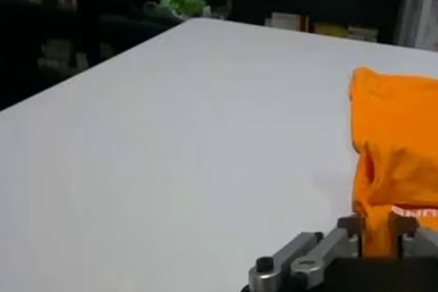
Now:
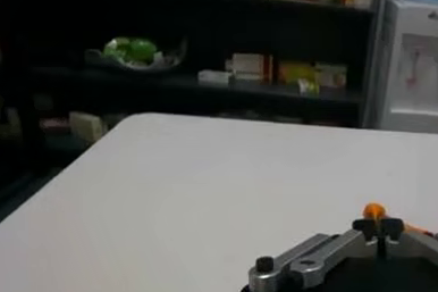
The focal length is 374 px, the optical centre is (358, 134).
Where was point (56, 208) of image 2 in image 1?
[147, 57]
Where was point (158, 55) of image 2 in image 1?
[206, 9]
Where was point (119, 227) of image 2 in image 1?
[191, 69]
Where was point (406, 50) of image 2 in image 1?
[434, 14]
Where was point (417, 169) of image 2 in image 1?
[417, 69]
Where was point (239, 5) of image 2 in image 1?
out of view
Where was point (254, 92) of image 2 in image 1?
hidden
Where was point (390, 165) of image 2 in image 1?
[396, 64]
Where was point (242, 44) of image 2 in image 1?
[282, 5]
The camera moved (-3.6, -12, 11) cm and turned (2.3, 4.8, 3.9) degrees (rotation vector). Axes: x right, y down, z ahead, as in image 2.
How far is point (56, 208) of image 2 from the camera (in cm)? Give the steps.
In image 1: (147, 57)
Lens distortion: too large to triangulate
Depth by eye ≈ 31.6 cm
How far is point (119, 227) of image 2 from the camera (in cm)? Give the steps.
In image 1: (191, 69)
Lens distortion: small
With the camera's turn undone = (191, 69) rotated by (-2.3, -4.8, -3.9) degrees = (149, 95)
Disparity in y = 95 - 227 = -132 px
Pixels from centre = 95 - 134 = -39 px
Depth = (focal length * move down - pixels from centre * move ahead) / disparity = (374 * (-12) - (-39) * 11) / (-132) = (-4488 - (-429)) / (-132) = -4059 / (-132) = 30.8 cm
